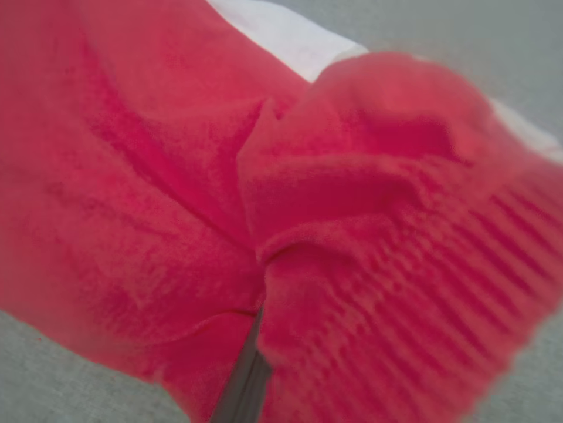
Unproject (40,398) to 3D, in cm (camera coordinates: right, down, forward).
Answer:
(-8.7, 6.7, 10.3)

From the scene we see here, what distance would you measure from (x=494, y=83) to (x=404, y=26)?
0.05 meters

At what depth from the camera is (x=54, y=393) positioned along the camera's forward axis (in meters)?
0.10

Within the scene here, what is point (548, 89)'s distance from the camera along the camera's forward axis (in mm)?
133

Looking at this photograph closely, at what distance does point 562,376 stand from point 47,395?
0.639ft

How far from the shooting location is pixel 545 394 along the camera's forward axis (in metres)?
0.10

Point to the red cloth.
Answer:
(339, 194)

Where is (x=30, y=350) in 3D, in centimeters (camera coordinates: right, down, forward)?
(-9.3, 5.2, 10.8)

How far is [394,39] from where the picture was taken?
0.14 m

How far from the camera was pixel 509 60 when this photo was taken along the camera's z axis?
138 mm

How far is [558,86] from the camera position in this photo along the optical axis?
0.437 ft

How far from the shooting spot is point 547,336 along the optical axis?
102 millimetres

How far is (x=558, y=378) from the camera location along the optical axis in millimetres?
97
